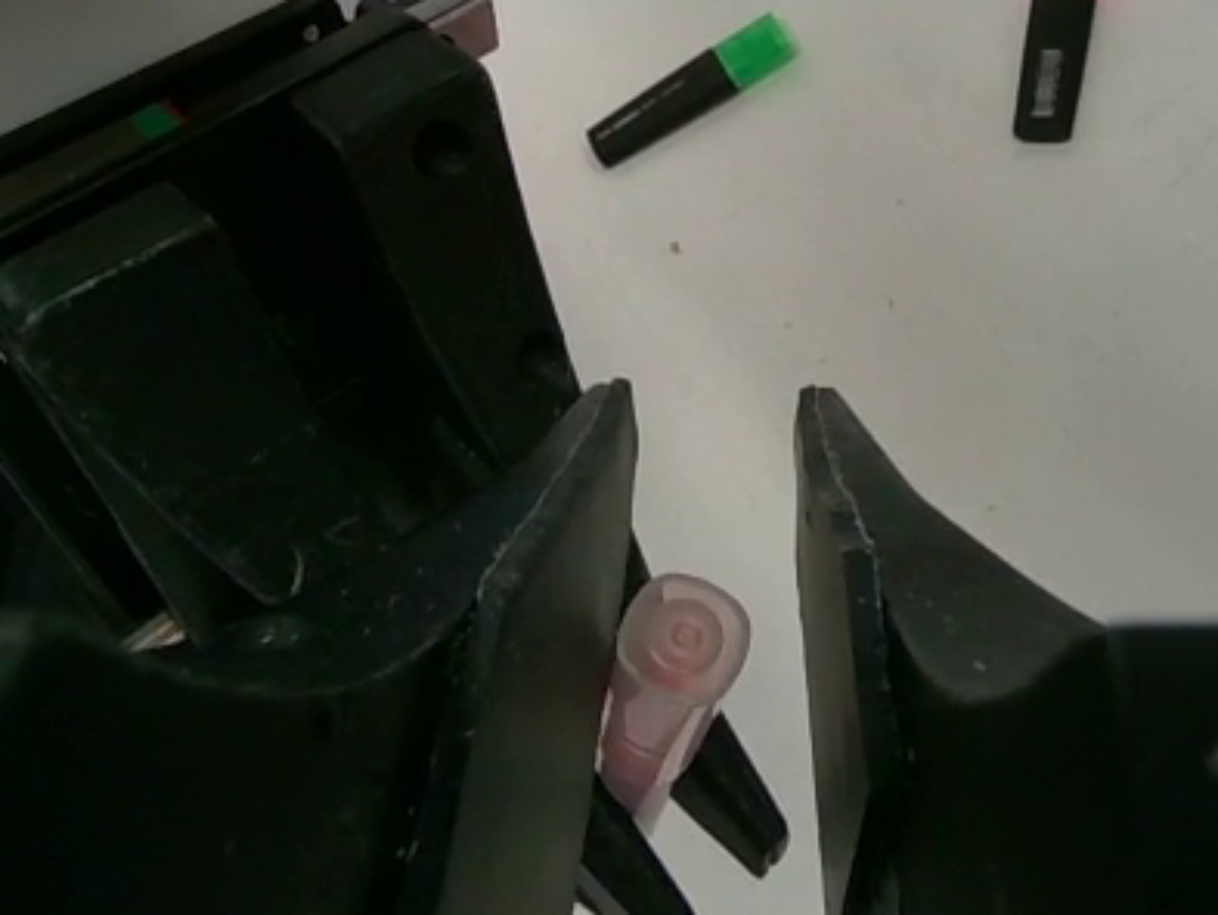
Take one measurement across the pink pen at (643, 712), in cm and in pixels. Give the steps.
Physical size: about 3.0 cm
Endpoints: (605, 782), (713, 587)
Size in pixels = sqrt((713 - 605)^2 + (782 - 587)^2) = 223 px
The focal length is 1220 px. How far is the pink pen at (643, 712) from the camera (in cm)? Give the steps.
Distance from the camera = focal length * physical size / size in pixels = 1220 * 3.0 / 223 = 16.4 cm
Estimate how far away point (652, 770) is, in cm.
15.8
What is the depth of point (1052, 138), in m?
0.492
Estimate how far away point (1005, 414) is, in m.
0.450
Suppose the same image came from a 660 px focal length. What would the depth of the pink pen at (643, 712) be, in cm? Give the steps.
Distance from the camera = focal length * physical size / size in pixels = 660 * 3.0 / 223 = 8.9 cm
